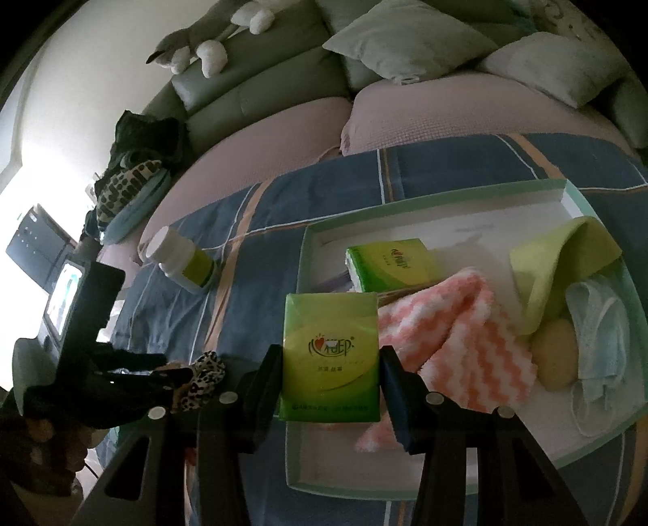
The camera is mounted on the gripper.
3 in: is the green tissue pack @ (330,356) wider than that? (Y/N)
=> N
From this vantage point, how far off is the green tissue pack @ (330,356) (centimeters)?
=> The green tissue pack @ (330,356) sits about 10.7 cm away.
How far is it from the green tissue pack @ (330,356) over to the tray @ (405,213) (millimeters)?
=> About 167 mm.
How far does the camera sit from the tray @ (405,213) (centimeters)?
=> Around 22.1 cm.
